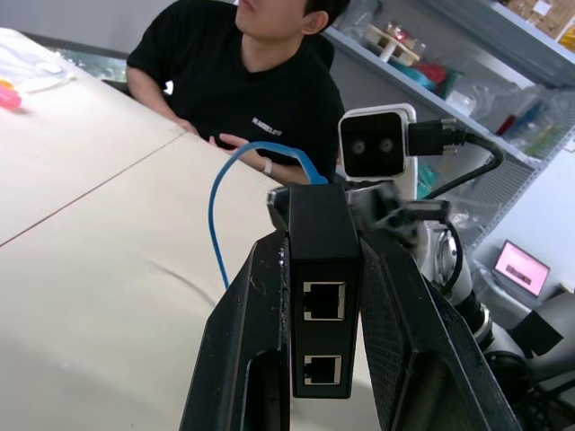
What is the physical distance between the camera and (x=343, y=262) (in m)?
0.08

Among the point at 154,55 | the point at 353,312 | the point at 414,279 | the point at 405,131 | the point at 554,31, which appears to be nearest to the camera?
the point at 414,279

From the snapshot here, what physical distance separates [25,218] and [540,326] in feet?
1.55

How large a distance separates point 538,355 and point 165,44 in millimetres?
936

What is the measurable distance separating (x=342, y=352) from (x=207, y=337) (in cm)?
4.7

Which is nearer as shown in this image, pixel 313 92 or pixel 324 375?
pixel 324 375

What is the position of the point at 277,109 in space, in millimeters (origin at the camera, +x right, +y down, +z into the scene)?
(-25, -263, 859)

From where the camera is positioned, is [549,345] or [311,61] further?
[311,61]

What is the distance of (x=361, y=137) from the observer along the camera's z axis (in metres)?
0.21

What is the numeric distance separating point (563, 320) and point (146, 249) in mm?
402

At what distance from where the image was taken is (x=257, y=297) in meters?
0.07

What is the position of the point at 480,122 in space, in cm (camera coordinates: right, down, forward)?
(85.8, -42.7, 156.0)

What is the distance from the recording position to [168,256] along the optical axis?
34.9 cm

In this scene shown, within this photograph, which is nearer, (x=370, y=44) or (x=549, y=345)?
(x=549, y=345)

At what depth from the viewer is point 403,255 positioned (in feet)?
0.25

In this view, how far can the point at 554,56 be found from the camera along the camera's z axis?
1288mm

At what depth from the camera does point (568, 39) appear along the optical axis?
52.08 inches

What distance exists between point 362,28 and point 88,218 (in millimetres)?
1412

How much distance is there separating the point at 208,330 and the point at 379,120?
175 millimetres

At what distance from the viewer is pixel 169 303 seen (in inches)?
11.86

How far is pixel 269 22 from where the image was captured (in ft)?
2.48

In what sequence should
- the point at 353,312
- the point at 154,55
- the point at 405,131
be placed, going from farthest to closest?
1. the point at 154,55
2. the point at 405,131
3. the point at 353,312

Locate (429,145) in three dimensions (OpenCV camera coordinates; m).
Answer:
(0.082, -0.042, 0.203)
